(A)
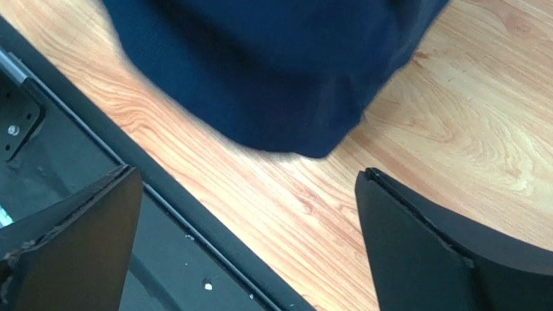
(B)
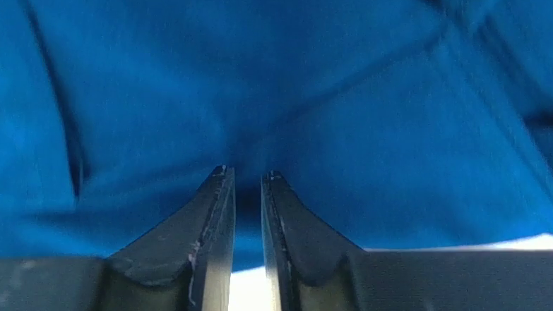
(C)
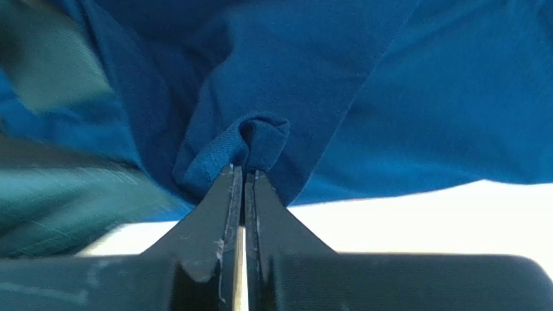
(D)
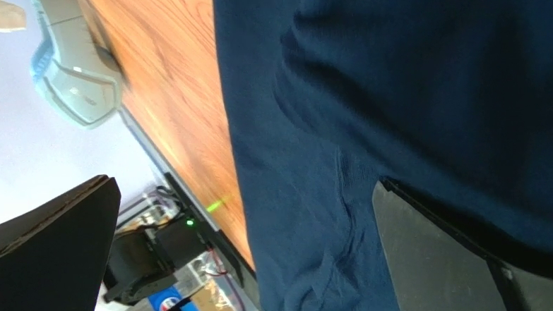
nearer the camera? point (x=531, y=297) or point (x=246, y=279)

point (x=531, y=297)

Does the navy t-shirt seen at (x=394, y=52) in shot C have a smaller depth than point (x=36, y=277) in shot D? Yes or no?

No.

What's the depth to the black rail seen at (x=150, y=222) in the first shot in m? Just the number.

0.407

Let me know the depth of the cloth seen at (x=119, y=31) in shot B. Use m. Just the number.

0.129

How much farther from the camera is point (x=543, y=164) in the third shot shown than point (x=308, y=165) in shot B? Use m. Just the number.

0.056

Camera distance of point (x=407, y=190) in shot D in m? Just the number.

0.125

